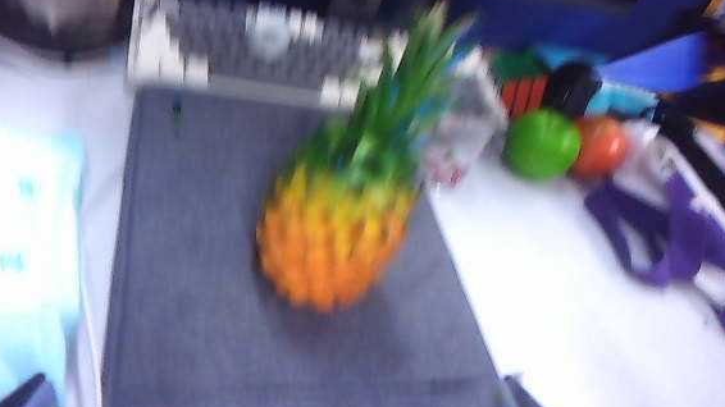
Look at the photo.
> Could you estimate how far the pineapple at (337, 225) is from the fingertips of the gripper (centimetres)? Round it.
Approx. 28 centimetres
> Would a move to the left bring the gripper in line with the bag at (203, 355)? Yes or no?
Yes
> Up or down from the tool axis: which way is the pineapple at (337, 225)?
Down
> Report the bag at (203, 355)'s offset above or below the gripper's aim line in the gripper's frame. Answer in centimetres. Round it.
Down by 21 centimetres
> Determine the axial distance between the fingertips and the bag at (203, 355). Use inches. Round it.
Approx. 8 inches
